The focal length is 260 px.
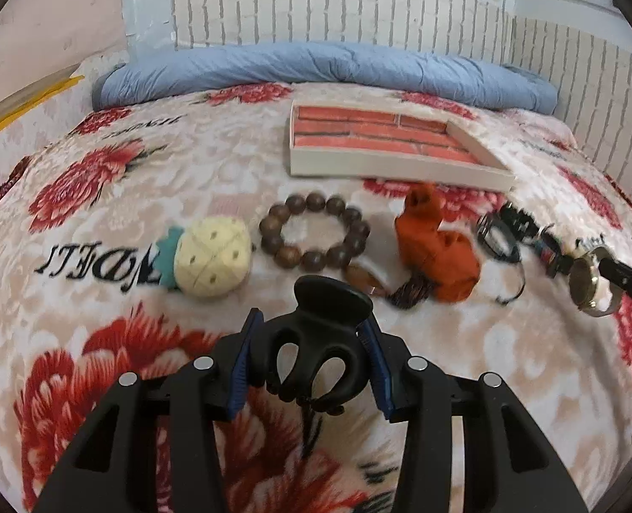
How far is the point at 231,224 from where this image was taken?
0.565ft

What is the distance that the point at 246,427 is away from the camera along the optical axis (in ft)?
0.379

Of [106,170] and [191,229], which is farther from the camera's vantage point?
[106,170]

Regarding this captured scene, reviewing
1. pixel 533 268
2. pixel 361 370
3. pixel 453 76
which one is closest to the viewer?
pixel 361 370

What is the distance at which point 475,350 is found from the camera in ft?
0.497

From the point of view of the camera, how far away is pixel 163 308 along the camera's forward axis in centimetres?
16.3

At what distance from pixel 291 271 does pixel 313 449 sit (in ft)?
0.419

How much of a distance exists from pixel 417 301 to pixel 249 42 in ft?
4.314

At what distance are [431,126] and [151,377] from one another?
1.941 feet

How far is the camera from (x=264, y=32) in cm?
86.4

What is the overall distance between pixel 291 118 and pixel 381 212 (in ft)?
0.679

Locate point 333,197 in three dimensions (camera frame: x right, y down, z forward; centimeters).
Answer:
(1.7, -5.6, 24.6)

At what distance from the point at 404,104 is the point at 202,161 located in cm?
55.5

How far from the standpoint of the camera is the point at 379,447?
0.359 ft

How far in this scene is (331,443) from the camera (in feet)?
0.369

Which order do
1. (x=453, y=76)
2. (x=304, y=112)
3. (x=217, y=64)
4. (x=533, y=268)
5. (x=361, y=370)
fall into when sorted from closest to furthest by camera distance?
(x=361, y=370)
(x=533, y=268)
(x=304, y=112)
(x=217, y=64)
(x=453, y=76)

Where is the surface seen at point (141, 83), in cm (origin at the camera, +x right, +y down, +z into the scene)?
(-62.3, -61.7, 62.2)

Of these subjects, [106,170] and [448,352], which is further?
[106,170]

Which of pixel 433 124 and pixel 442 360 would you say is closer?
pixel 442 360

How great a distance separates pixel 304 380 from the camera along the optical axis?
0.275 feet

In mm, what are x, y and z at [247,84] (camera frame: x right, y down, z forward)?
(-224, -563, 702)

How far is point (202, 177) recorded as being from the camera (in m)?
0.287

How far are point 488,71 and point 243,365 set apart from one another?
4.022ft
